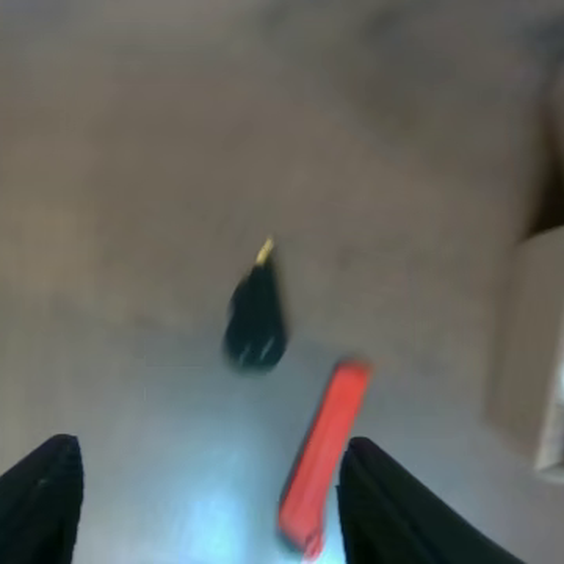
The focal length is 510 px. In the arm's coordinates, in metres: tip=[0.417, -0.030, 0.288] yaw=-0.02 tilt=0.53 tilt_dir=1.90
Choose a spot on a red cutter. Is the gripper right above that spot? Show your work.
Red cutter: pixel (321, 458)
Spot straight below the gripper: (281, 344)
Gap right in the picture ~ 0.029 m
Gap up in the picture ~ -0.084 m
Picture right, in the arm's axes = (cos(yaw), sin(yaw)) = (cos(-0.02), sin(-0.02)) = (1.000, -0.020)
Picture up, in the arm's axes = (-sin(yaw), cos(yaw)) = (0.020, 1.000)
Move = gap right * picture right + gap up * picture up = 0.029 * (1.000, -0.020) + (-0.084) * (0.020, 1.000) = (0.027, -0.085) m
Goal = tip + move = (0.417, -0.030) + (0.027, -0.085) = (0.444, -0.115) m
Distance to move = sqrt(0.027**2 + (-0.085)**2) = 0.089 m
Lined up (within 0.02 m)? 0.089 >= 0.02, so no
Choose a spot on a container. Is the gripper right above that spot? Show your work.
Container: pixel (541, 345)
Spot straight below the gripper: (281, 344)
Gap right in the picture ~ 0.157 m
Gap up in the picture ~ 0.005 m
Picture right, in the arm's axes = (cos(yaw), sin(yaw)) = (cos(-0.02), sin(-0.02)) = (1.000, -0.020)
Picture up, in the arm's axes = (-sin(yaw), cos(yaw)) = (0.020, 1.000)
Move = gap right * picture right + gap up * picture up = 0.157 * (1.000, -0.020) + 0.005 * (0.020, 1.000) = (0.157, 0.002) m
Goal = tip + move = (0.417, -0.030) + (0.157, 0.002) = (0.574, -0.028) m
Distance to move = sqrt(0.157**2 + 0.002**2) = 0.157 m
Lined up (within 0.02 m)? 0.157 >= 0.02, so no
